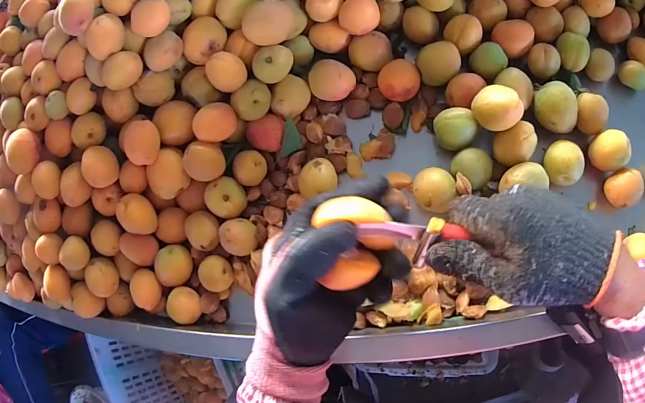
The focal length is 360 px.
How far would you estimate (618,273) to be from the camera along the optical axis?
161 mm

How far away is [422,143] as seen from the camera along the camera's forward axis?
0.371 m

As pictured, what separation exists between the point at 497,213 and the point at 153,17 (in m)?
0.354

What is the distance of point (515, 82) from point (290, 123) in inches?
9.56

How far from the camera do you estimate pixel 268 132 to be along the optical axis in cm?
38.5

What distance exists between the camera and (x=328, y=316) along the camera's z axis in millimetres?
228

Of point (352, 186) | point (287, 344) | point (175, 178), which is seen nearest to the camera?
point (287, 344)

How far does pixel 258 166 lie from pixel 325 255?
0.200m

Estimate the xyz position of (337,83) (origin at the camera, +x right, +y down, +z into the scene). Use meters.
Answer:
(0.014, -0.124, 0.364)

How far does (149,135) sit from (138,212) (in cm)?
8.2

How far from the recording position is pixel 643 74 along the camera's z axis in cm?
27.8

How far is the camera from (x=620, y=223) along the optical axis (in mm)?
292

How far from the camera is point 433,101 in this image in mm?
365

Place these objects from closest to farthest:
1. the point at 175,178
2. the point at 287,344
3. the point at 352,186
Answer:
the point at 287,344 → the point at 352,186 → the point at 175,178

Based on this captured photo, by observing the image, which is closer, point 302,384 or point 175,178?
point 302,384

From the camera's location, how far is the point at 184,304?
36.1 cm

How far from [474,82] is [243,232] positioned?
0.282 m

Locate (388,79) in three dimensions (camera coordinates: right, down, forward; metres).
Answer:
(0.067, -0.127, 0.352)

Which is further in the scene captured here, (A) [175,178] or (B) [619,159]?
(A) [175,178]

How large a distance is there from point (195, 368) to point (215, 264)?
1.711 feet

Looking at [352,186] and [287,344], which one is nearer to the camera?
[287,344]

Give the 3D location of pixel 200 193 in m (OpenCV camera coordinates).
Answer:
(-0.139, -0.006, 0.388)

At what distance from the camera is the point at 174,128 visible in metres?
0.361
